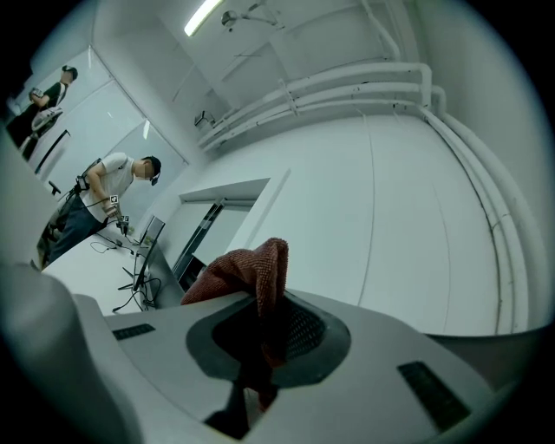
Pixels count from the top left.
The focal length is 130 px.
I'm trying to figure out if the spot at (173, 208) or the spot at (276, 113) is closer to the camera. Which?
the spot at (276, 113)
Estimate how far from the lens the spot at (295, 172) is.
2.5 ft
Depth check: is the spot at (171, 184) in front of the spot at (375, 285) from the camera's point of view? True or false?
false
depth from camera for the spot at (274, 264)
0.3 ft
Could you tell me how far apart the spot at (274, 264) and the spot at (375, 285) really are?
1.2 ft
